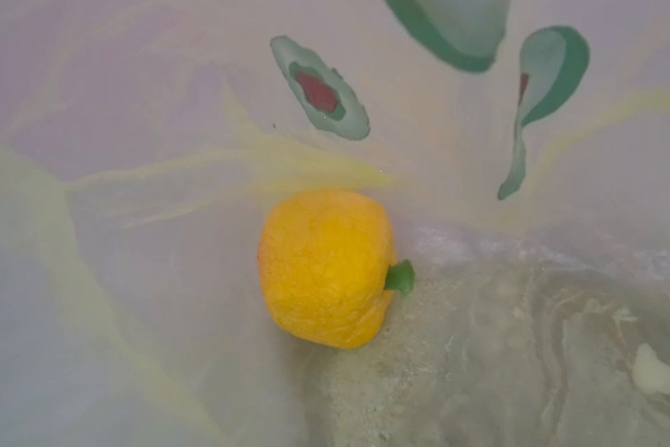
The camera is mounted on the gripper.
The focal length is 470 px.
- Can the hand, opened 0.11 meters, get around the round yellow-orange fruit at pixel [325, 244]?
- Yes
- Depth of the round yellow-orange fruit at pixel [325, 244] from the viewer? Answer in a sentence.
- I'd estimate 0.183 meters.
